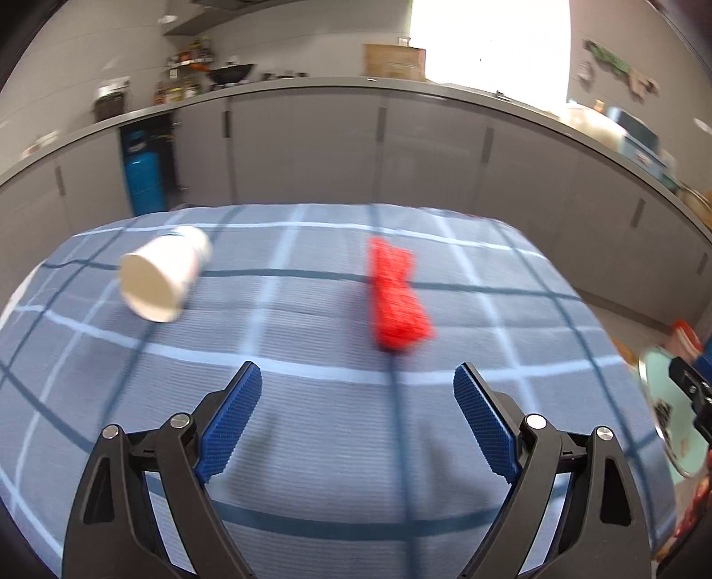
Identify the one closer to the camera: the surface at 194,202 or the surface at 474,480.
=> surface at 474,480
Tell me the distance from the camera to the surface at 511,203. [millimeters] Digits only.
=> 966
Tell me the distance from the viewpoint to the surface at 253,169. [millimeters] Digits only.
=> 1240
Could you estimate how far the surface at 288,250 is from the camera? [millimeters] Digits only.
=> 291
